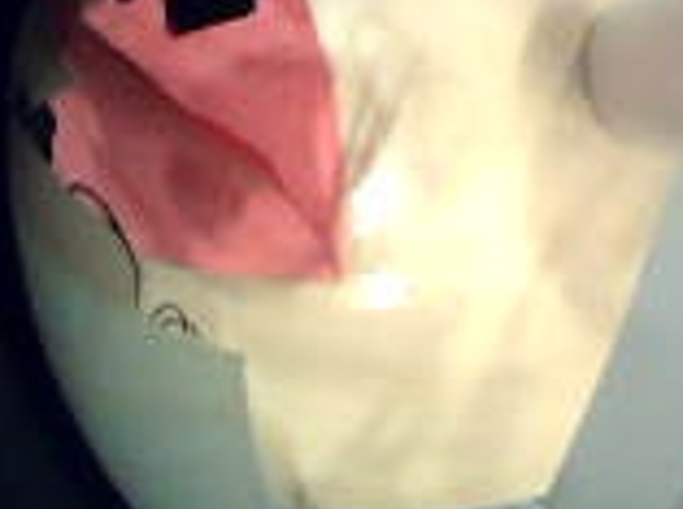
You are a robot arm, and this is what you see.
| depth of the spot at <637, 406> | 64 centimetres |
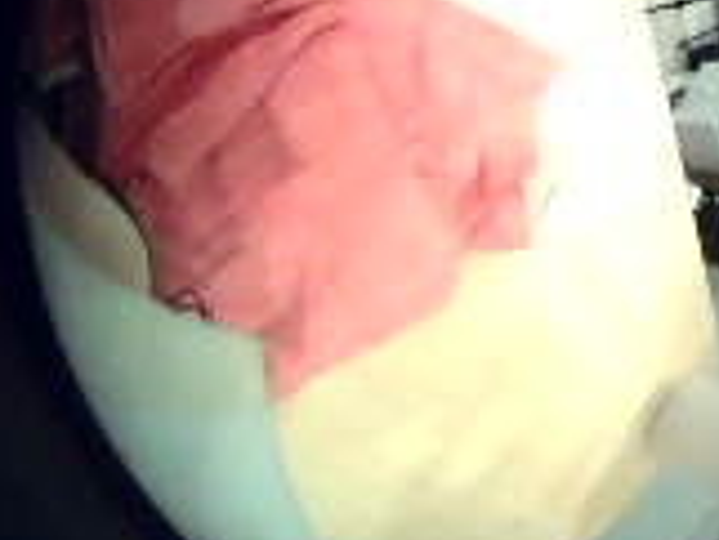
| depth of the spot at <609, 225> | 24 centimetres |
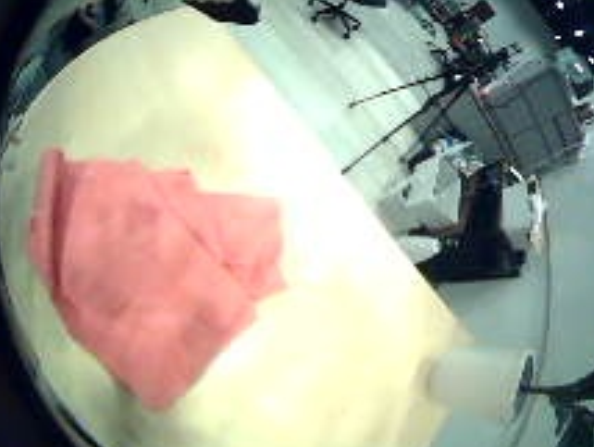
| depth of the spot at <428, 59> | 251 centimetres |
